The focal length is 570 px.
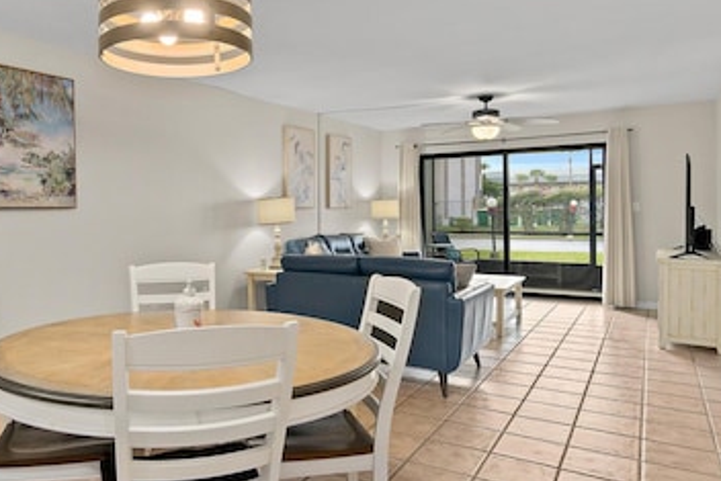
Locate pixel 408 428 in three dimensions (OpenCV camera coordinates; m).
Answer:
(0.22, 0.99, 3.16)

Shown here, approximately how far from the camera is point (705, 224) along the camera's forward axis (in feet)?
23.0

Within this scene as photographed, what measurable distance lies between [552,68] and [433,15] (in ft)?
6.08

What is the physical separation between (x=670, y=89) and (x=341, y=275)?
13.4 feet

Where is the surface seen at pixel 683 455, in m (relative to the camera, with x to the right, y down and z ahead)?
(1.47, 1.00, 3.04)

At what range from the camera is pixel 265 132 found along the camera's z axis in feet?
19.0

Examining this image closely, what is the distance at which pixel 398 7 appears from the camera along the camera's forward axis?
10.5 feet

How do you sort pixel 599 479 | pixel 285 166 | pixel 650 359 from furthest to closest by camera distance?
1. pixel 285 166
2. pixel 650 359
3. pixel 599 479

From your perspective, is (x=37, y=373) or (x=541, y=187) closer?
(x=37, y=373)

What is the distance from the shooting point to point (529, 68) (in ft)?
15.9

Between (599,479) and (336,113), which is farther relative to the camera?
(336,113)

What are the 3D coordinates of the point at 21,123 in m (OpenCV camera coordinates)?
(-2.10, -0.72, 3.18)

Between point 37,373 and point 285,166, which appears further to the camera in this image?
point 285,166

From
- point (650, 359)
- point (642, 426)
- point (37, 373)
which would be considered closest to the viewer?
point (37, 373)

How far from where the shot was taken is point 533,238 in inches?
315

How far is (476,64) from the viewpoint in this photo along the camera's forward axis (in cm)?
463

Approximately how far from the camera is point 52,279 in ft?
11.3

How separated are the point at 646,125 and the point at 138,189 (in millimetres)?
5882

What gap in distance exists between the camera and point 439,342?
147 inches

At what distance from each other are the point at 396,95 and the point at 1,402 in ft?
16.0

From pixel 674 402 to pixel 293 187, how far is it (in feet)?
12.9

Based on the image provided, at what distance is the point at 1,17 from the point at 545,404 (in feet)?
12.8

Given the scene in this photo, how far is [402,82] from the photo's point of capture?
5205 millimetres
